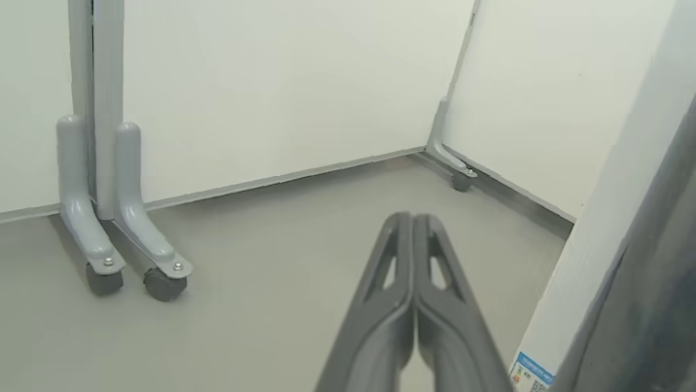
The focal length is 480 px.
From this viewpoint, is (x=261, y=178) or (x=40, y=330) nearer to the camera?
(x=40, y=330)

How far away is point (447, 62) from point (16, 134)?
869 mm

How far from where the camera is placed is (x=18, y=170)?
28.27 inches

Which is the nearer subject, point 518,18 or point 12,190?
point 12,190

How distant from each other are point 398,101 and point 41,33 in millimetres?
698

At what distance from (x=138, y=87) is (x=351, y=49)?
400 millimetres

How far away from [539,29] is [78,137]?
890mm

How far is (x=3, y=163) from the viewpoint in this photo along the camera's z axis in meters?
0.701

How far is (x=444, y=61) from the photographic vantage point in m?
1.133

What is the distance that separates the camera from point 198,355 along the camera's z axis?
606 millimetres

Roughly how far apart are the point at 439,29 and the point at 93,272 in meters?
0.835

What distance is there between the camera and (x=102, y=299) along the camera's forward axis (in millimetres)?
645

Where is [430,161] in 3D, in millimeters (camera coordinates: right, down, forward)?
(223, -92, 1253)

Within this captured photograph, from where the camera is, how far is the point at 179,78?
763 millimetres

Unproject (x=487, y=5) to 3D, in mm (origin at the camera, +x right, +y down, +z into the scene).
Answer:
(326, -447, 1053)

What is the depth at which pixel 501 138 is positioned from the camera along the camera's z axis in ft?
3.604

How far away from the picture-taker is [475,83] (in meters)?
1.121

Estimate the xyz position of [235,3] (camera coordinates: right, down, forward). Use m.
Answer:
(-0.174, -0.303, 0.749)

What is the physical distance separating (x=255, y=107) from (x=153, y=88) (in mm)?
182

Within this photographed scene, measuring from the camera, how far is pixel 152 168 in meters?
0.818
